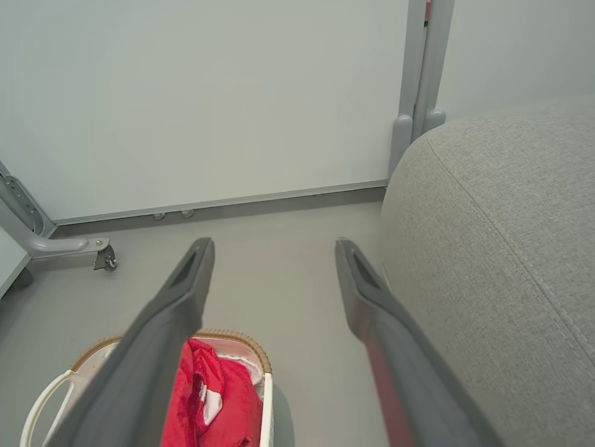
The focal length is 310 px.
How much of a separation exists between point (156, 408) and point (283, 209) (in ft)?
2.57

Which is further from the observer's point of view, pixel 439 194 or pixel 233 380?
pixel 233 380

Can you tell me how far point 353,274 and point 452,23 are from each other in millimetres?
647

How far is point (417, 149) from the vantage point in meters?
0.41

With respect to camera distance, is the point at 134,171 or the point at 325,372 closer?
the point at 325,372

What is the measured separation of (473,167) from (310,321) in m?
0.38

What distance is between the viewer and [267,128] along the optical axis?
656 mm

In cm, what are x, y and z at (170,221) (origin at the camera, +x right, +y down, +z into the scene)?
(-36.7, -0.4, 85.0)

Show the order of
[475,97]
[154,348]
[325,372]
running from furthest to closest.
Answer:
[475,97], [325,372], [154,348]

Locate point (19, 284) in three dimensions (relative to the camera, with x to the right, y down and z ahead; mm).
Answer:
(-717, 159, 698)

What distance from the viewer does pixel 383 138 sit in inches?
27.27

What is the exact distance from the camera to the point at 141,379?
0.06 m

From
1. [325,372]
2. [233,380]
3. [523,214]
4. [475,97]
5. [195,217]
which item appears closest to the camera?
[523,214]

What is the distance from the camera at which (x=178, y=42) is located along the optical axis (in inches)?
21.04

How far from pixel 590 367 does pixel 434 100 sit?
57.7 centimetres

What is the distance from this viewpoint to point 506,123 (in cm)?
36.2

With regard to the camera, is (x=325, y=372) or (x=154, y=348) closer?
(x=154, y=348)

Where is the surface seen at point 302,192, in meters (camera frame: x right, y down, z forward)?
(0.011, -0.079, 0.772)

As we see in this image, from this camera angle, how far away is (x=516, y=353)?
22.8 cm

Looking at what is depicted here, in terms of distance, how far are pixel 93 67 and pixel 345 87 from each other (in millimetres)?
499

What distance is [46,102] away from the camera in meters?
0.58

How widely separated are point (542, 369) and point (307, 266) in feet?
1.61

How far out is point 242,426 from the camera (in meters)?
0.33
